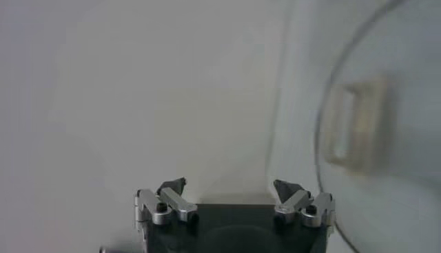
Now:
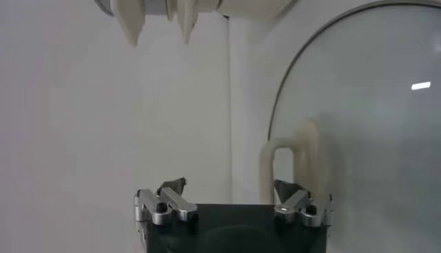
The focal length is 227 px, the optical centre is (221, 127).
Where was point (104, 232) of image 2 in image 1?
[157, 169]
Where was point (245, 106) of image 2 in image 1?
[298, 70]
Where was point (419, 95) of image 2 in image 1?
out of view
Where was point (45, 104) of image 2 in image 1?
[118, 53]
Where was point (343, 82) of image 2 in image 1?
[409, 42]
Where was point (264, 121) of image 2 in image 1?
[317, 82]
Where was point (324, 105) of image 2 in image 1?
[385, 63]
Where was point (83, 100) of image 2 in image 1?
[149, 53]
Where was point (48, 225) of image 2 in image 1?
[114, 156]
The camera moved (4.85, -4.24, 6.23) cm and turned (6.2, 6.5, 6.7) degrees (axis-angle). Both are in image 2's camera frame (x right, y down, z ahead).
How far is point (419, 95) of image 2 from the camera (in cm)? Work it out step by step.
Match in image 1: out of view, so can't triangulate
Estimated depth ~ 13.8 cm
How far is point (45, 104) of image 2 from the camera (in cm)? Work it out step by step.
Match in image 1: (118, 53)
Lens distortion: small
Without the rotation = (118, 53) rotated by (-6.2, -6.5, -6.7) degrees = (82, 90)
Parallax in x = 82 - 45 = 37 px
Pixels from centre = 82 - 221 = -139 px
Depth = (focal length * move right - pixels from centre * move ahead) / parallax = (227 * 4.85 - (-139) * 6.23) / 37 = (1100.95 - (-865.97)) / 37 = 1966.92 / 37 = 53.2 cm
